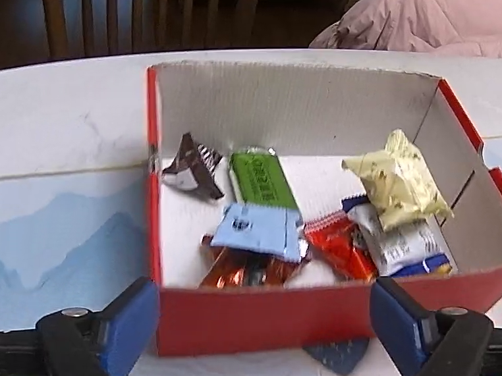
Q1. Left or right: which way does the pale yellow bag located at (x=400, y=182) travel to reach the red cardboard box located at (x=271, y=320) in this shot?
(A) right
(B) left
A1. B

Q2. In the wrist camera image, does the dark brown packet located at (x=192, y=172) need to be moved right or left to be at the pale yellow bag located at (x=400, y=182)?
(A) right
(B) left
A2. A

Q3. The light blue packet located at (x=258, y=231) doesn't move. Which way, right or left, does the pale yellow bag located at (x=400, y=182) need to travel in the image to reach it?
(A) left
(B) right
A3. A

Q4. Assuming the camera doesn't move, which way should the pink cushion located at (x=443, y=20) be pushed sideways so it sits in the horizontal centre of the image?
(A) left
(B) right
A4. A

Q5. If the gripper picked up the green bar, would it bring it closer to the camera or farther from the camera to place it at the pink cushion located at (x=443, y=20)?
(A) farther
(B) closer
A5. A

